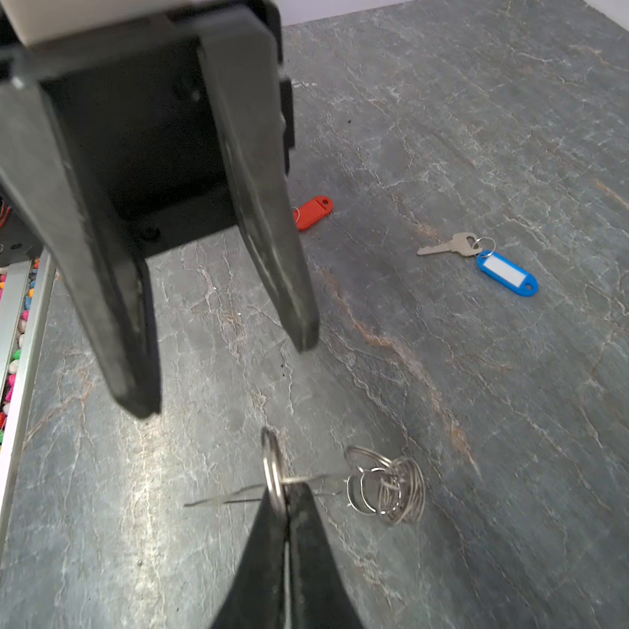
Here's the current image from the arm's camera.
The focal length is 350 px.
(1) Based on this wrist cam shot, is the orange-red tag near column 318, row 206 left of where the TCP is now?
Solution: No.
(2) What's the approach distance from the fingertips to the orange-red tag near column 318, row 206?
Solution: I'd say 27.7 centimetres.
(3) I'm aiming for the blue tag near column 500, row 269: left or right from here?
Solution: Hmm, right.
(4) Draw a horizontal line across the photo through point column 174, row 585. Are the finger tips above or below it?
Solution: In the photo, the finger tips are above point column 174, row 585.
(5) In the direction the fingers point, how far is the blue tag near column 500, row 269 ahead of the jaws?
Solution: 20.0 centimetres along the approach axis.
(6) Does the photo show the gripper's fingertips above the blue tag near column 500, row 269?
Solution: No.
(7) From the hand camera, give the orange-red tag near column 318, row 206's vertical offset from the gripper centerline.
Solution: Jog 1.3 centimetres up.
